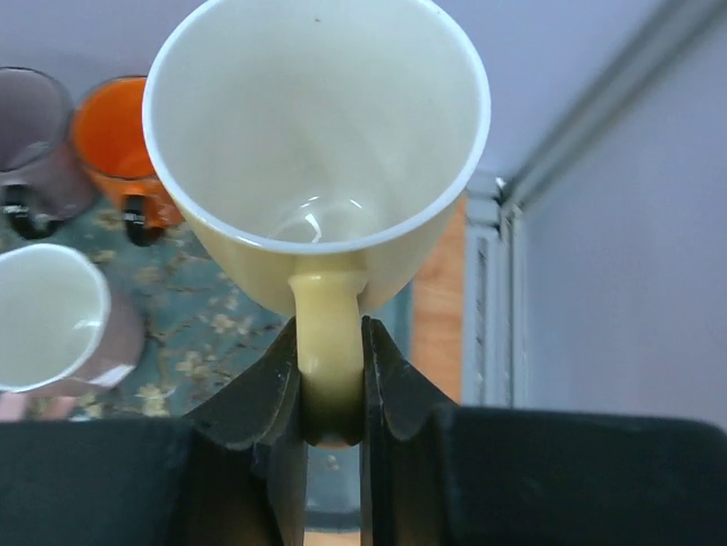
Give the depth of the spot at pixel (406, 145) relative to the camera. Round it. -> The depth is 6in.
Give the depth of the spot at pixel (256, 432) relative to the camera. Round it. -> The depth is 3in.
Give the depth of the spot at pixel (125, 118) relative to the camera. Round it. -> The depth is 14in.
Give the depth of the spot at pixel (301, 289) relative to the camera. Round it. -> The depth is 4in.
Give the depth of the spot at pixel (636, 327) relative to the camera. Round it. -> The depth is 13in.
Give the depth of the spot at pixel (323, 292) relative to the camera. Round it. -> The depth is 4in.
